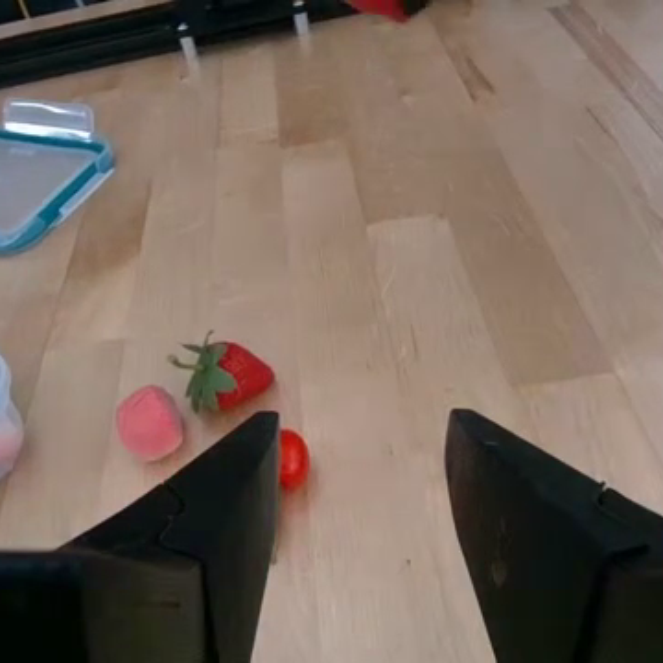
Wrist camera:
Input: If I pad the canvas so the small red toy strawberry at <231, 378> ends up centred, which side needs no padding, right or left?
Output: right
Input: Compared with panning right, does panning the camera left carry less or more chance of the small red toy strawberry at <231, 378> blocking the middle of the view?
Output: more
